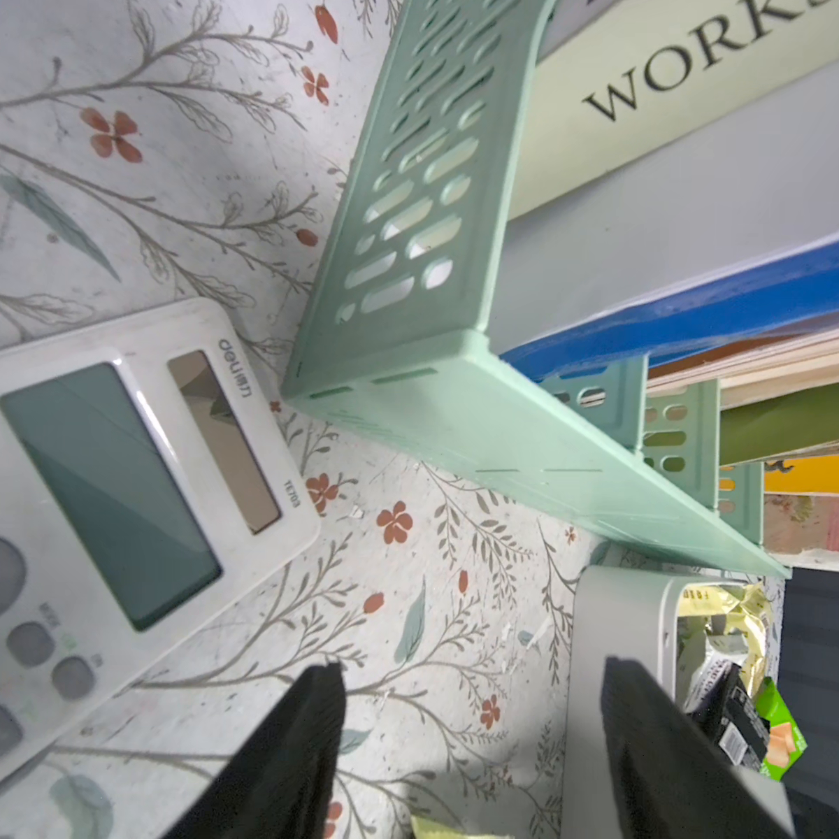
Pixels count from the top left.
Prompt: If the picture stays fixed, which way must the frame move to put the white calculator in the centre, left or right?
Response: left

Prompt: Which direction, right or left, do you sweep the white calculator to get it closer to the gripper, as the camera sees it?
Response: right

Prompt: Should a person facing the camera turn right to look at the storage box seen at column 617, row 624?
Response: no

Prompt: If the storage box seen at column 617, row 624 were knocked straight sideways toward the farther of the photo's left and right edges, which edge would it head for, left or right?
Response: left

